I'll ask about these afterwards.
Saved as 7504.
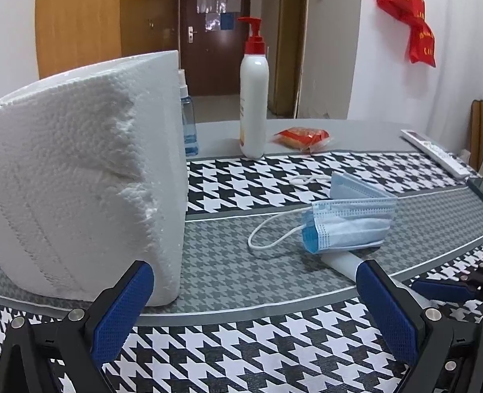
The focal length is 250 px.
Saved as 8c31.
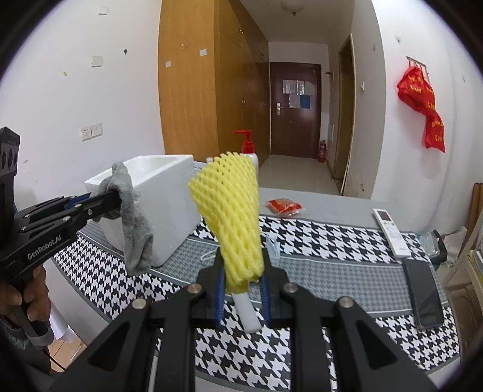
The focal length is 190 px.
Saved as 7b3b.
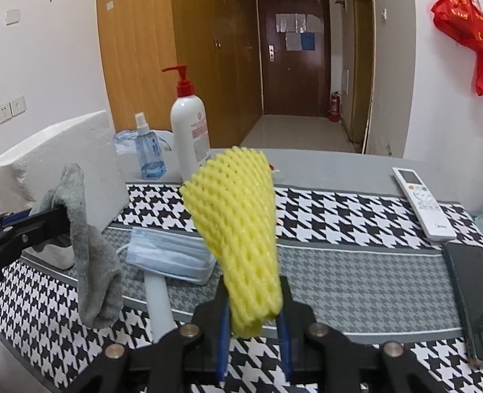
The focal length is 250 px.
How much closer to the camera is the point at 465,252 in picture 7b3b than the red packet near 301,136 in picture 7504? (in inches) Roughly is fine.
7 inches.

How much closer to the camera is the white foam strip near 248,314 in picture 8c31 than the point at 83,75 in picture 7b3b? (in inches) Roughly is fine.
39 inches.

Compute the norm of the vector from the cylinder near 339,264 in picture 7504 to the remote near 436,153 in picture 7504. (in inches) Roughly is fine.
14 inches.

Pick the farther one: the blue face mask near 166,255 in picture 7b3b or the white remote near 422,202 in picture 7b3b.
The white remote.

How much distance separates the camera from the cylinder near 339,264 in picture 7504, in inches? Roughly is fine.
8 inches.

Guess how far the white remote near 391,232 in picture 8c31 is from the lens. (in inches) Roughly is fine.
13 inches.

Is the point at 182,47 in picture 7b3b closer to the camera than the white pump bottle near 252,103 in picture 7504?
No.

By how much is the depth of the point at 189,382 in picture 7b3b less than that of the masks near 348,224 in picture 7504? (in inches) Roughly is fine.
5 inches.

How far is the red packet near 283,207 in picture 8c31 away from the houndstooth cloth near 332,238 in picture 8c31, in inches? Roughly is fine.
5 inches.

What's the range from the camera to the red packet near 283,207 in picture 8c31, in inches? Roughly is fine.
17 inches.

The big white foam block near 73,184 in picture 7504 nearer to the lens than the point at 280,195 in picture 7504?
Yes.

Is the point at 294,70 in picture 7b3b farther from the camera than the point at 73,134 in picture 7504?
Yes.

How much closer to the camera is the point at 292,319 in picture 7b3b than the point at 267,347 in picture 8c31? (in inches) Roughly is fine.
4 inches.

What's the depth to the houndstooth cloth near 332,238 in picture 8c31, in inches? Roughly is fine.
14 inches.

